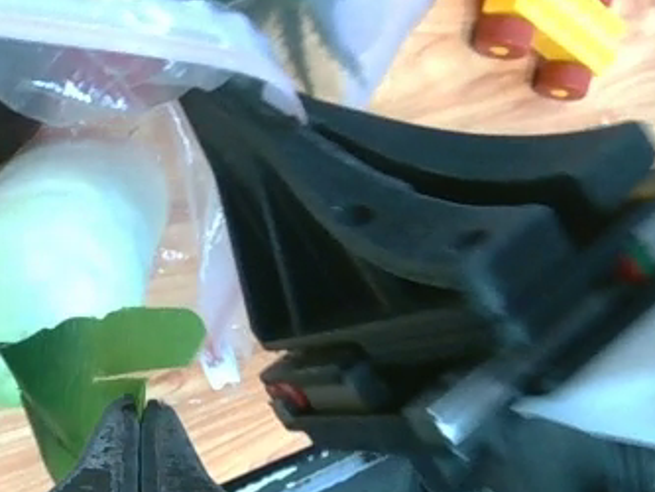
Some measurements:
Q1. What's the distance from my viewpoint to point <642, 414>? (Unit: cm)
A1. ~15.2 cm

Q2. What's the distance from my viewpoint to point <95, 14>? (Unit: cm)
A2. ~17.9 cm

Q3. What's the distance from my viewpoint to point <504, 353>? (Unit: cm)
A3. ~16.0 cm

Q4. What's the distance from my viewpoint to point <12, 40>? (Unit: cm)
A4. ~18.8 cm

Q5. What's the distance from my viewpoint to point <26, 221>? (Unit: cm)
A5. ~19.7 cm

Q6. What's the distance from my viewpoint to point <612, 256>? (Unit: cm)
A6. ~16.7 cm

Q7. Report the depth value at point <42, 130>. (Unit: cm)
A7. ~22.6 cm

